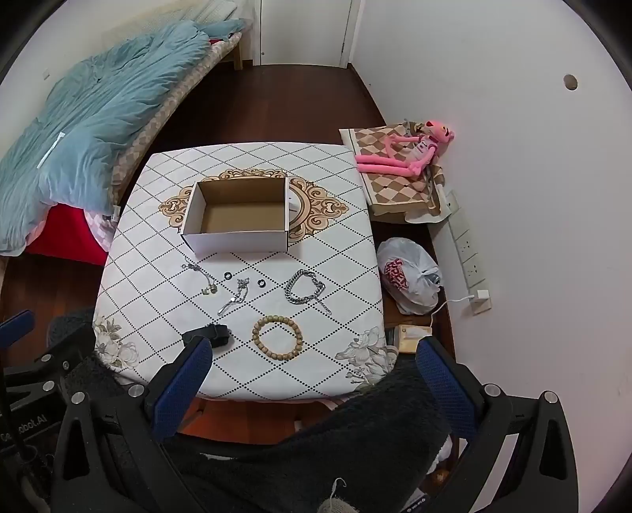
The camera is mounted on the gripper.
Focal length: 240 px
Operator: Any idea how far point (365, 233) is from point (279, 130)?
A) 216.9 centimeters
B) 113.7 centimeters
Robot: B) 113.7 centimeters
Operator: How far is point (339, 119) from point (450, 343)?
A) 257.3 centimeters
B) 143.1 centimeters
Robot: B) 143.1 centimeters
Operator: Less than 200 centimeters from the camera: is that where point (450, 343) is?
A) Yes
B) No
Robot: A) Yes
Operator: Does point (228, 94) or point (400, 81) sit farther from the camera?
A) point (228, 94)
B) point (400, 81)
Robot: A) point (228, 94)
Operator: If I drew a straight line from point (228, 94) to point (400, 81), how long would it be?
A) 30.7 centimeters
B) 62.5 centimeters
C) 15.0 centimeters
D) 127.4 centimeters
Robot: D) 127.4 centimeters
